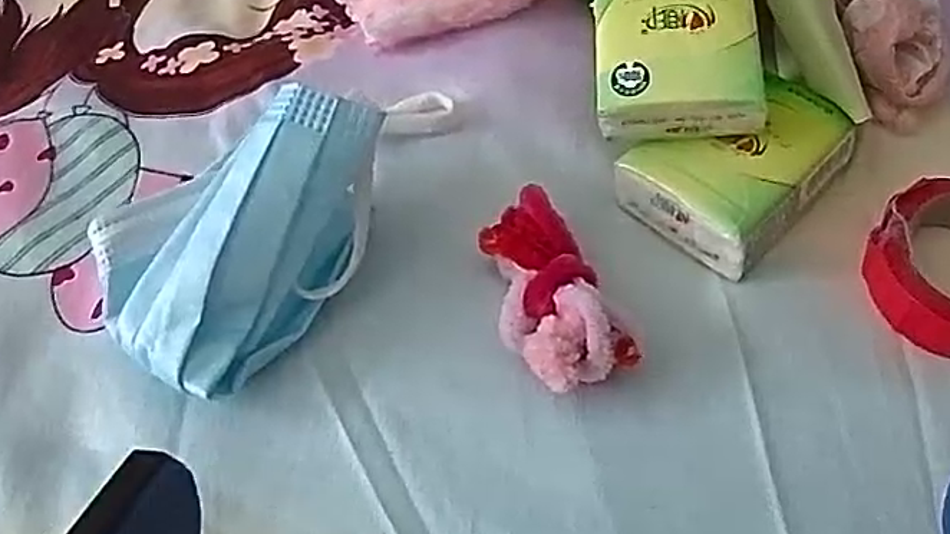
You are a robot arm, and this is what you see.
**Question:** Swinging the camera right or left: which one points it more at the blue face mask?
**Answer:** Left.

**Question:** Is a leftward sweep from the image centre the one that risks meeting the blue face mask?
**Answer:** Yes.

